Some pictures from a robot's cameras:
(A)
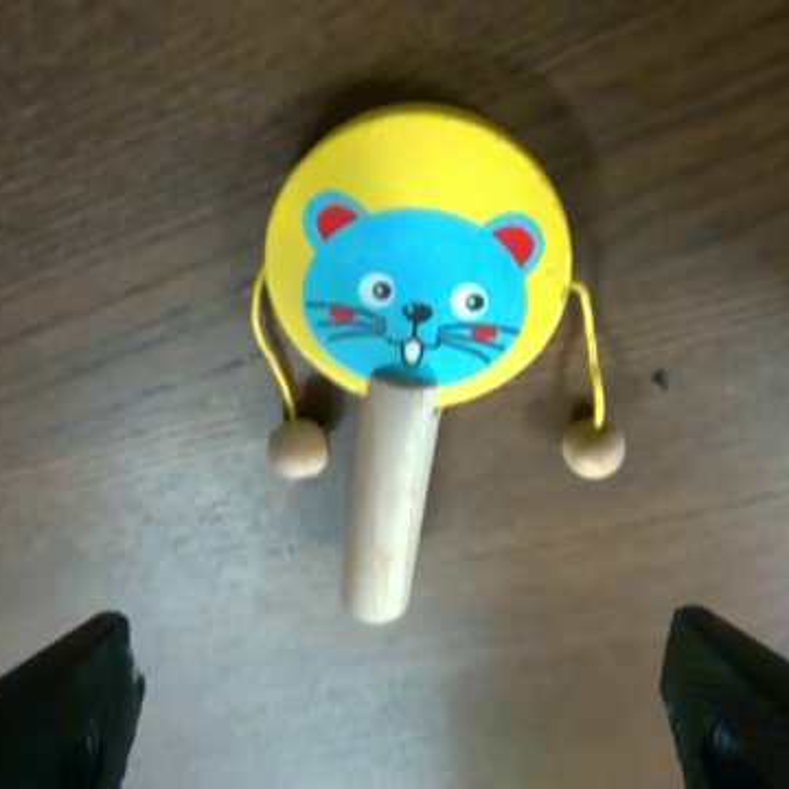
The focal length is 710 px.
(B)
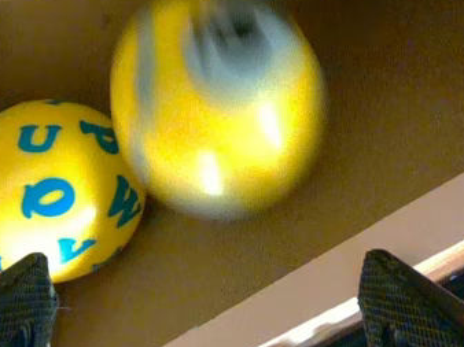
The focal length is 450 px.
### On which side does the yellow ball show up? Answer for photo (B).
left

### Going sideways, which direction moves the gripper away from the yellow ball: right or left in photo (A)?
left

